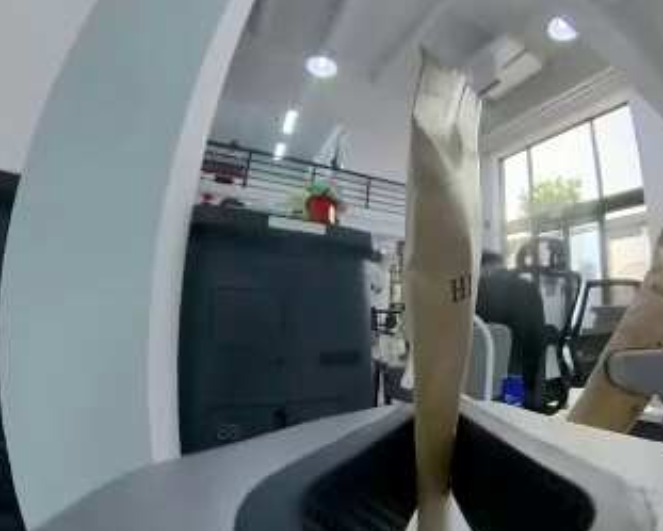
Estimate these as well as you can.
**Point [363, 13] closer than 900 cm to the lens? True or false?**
true

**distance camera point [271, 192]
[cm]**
629 cm

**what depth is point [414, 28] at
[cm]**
451 cm

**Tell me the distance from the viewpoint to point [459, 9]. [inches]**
153 in

